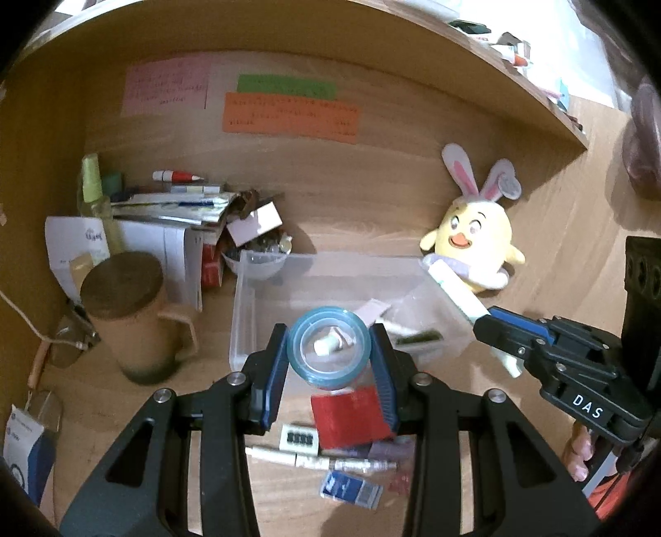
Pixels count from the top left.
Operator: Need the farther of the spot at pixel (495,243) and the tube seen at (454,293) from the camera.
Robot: The spot at pixel (495,243) is deeper.
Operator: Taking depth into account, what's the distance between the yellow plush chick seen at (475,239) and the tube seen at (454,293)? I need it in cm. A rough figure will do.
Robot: Roughly 28 cm.
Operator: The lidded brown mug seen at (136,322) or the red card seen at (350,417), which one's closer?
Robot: I'd say the lidded brown mug.
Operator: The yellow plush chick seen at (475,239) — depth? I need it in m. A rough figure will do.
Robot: 0.38 m, roughly.
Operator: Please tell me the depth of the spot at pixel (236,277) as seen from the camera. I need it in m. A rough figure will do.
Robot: 0.38 m, roughly.
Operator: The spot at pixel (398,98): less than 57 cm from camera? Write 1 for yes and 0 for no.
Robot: 1
